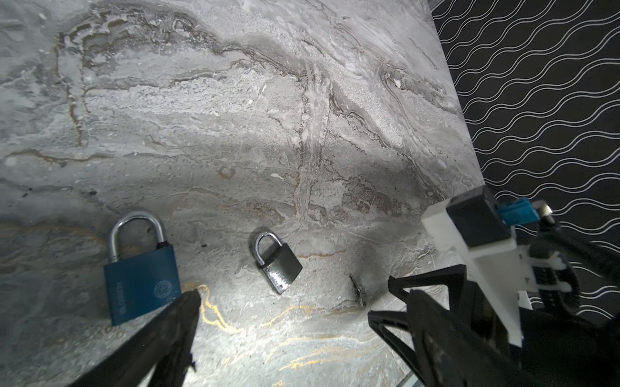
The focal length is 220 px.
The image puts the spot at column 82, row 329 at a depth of thirteen centimetres.
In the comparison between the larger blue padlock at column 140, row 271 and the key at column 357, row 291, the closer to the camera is the larger blue padlock.
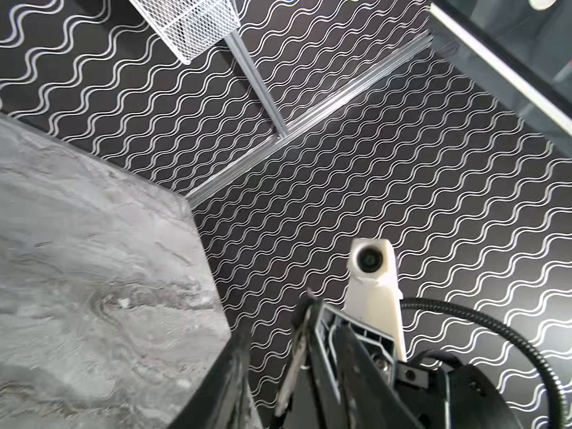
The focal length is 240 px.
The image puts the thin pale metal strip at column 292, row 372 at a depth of eleven centimetres.
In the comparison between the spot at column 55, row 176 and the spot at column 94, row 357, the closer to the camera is the spot at column 94, row 357.
